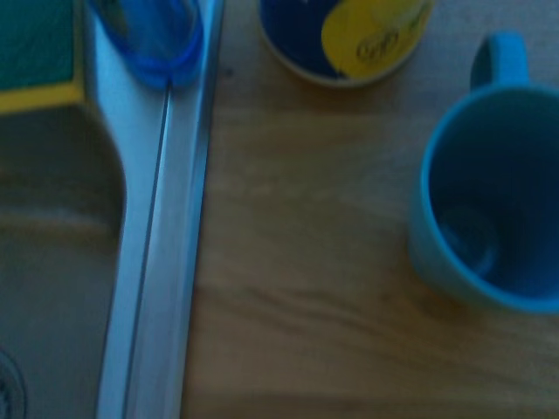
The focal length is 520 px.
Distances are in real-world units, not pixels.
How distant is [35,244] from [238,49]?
0.192 m

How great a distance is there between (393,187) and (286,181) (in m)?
0.071

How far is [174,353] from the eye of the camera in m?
0.320

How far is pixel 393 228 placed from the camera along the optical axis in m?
0.344

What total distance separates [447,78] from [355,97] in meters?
0.066

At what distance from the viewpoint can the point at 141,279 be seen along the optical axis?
0.332 m

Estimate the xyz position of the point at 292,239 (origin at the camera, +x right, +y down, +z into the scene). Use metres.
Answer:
(0.003, 0.018, 0.342)

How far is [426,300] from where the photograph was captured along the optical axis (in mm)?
333

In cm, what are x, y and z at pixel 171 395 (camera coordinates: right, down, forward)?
(-6.9, 10.9, 31.5)

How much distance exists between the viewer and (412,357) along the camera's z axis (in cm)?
32.4

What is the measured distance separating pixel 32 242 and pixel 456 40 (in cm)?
32.2

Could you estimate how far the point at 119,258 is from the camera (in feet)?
1.102

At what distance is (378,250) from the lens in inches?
13.39

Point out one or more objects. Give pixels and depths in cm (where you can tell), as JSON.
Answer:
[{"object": "wipes canister", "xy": [345, 39], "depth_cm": 32.0}, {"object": "small loop handle", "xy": [497, 59]}]

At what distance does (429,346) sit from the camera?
0.326m
